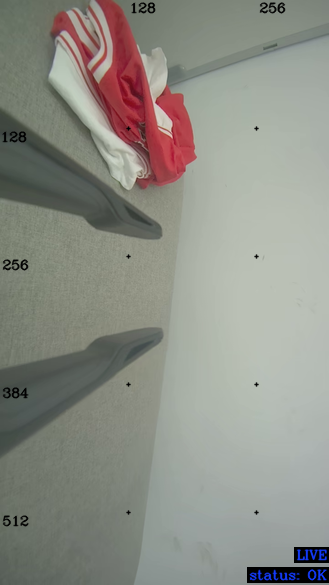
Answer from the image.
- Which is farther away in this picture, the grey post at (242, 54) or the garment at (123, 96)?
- The grey post.
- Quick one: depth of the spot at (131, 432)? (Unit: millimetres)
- About 375 millimetres.
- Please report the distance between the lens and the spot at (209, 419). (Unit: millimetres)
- About 616 millimetres.
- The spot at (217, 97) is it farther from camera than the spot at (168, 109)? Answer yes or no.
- Yes.
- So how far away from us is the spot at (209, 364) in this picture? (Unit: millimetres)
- About 629 millimetres.
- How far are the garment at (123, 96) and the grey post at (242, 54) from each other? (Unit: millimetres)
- About 689 millimetres.
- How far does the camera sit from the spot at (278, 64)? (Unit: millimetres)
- About 608 millimetres.
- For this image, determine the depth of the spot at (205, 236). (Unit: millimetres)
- About 668 millimetres.
